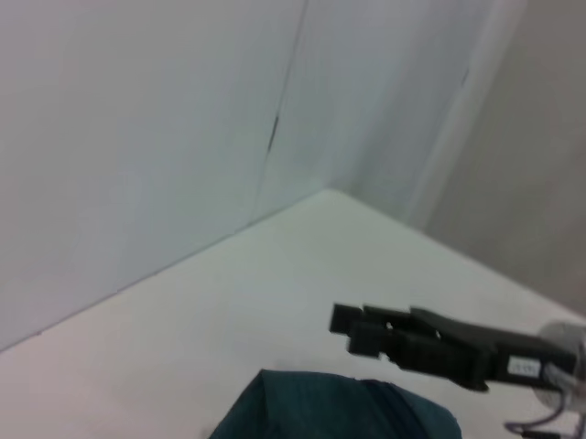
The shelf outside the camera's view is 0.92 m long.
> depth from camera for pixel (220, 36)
443 mm
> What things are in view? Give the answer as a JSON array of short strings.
["pale upright panels", "pale flat surface", "dark teal fabric-like item", "black jointed mechanical part"]
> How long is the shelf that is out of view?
The shelf is 0.92 m long.
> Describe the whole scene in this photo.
A pale, plain surface meets light upright panels with a thin dark gap between two of them, and the right side is greyer. At the bottom is a dark teal item that looks like fabric. A black jointed mechanical part, probably the gripper, reaches in from the lower right.
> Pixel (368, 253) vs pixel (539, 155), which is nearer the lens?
pixel (368, 253)
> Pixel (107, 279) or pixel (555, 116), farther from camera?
pixel (555, 116)
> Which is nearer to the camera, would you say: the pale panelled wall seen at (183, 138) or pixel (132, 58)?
pixel (132, 58)
